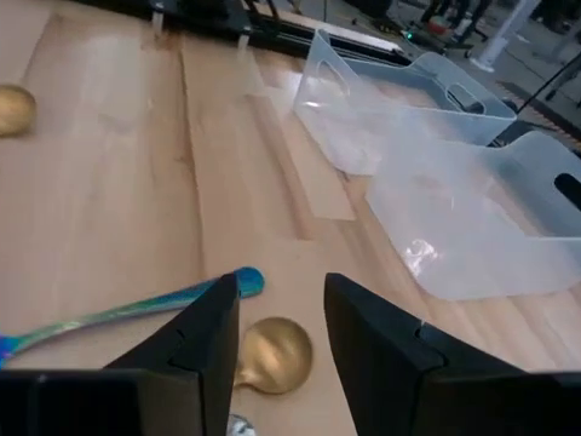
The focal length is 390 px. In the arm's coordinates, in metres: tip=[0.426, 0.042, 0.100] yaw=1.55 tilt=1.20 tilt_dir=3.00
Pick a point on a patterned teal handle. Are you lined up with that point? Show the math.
Patterned teal handle: at (254, 284)
Spot straight below the gripper: (200, 430)
Offset right in the picture ≈ 0.024 m
Offset up in the picture ≈ 0.087 m
Picture right, in the arm's axes = (cos(yaw), sin(yaw)) = (cos(1.55), sin(1.55)) = (0.021, 1.000)
Picture up, in the arm's axes = (-sin(yaw), cos(yaw)) = (-1.000, 0.021)
Move = offset right × picture right + offset up × picture up = 0.024 × (0.021, 1.000) + 0.087 × (-1.000, 0.021) = (-0.086, 0.026) m
Target = tip + move = (0.426, 0.042) + (-0.086, 0.026) = (0.340, 0.068) m
Length of the move = √((-0.086)² + 0.026²) = 0.090 m
Lined up (within 0.02 m)? 0.090 ≥ 0.02, so no
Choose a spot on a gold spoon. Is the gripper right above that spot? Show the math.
Gold spoon: at (275, 351)
Spot straight below the gripper: (200, 430)
Offset right in the picture ≈ 0.032 m
Offset up in the picture ≈ 0.037 m
Picture right, in the arm's axes = (cos(yaw), sin(yaw)) = (cos(1.55), sin(1.55)) = (0.021, 1.000)
Picture up, in the arm's axes = (-sin(yaw), cos(yaw)) = (-1.000, 0.021)
Move = offset right × picture right + offset up × picture up = 0.032 × (0.021, 1.000) + 0.037 × (-1.000, 0.021) = (-0.036, 0.033) m
Target = tip + move = (0.426, 0.042) + (-0.036, 0.033) = (0.390, 0.075) m
Length of the move = √((-0.036)² + 0.033²) = 0.049 m
Lined up (within 0.02 m)? 0.049 ≥ 0.02, so no
